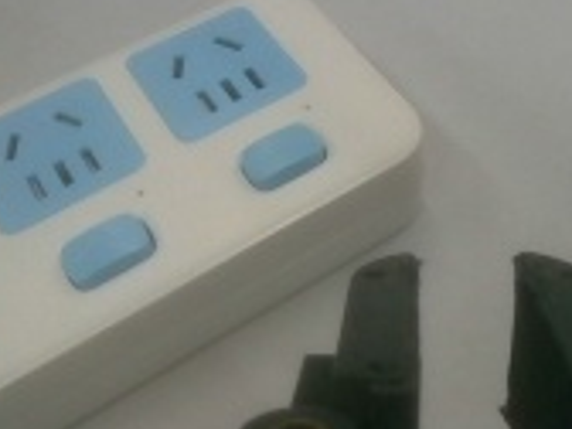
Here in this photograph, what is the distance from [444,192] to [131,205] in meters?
0.079

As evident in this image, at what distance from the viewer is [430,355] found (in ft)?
0.549

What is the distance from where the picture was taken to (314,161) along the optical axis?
16.6 centimetres

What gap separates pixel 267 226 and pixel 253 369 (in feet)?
0.118

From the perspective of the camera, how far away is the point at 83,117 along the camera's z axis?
183mm

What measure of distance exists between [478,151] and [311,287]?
0.060m

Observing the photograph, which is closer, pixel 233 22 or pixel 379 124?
pixel 379 124

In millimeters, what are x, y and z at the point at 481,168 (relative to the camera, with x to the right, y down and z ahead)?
(53, -12, 195)

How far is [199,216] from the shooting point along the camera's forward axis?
162 mm

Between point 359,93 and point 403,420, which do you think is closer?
point 403,420

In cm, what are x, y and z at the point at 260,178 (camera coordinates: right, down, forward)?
(-0.5, -0.7, 16.3)

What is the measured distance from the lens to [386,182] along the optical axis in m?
0.167

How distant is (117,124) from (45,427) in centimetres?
6.9

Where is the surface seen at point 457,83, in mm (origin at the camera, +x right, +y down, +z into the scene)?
(50, -38, 213)

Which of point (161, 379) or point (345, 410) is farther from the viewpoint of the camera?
point (161, 379)

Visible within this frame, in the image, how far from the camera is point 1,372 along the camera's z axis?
0.149 meters

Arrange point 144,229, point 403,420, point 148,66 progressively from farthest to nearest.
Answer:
point 148,66 > point 144,229 > point 403,420

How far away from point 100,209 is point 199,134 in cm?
2.7

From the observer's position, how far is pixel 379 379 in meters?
0.075

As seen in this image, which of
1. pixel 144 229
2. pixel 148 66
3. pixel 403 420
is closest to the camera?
pixel 403 420

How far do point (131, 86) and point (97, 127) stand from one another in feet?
0.045

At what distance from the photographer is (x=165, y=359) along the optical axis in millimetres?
171

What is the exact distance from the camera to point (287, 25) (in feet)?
0.630
